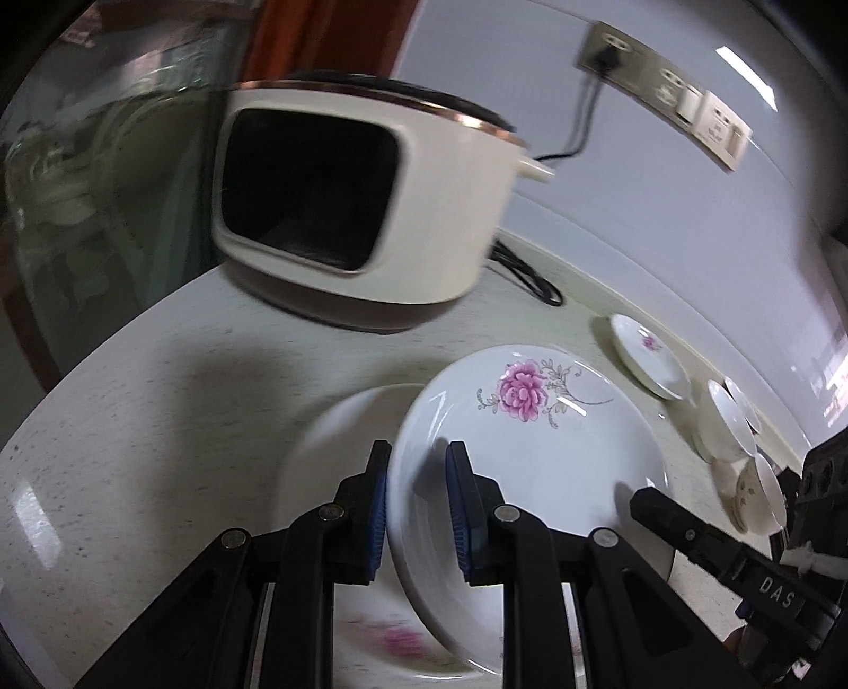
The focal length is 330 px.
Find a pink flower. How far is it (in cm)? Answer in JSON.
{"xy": [522, 393], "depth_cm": 15.8}
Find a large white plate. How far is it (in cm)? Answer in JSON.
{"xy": [543, 424], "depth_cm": 15.8}
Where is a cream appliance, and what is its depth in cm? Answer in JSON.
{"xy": [360, 199], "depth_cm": 14.9}
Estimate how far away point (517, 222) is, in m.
0.410
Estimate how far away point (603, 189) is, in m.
0.338
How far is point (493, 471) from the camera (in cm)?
14.0
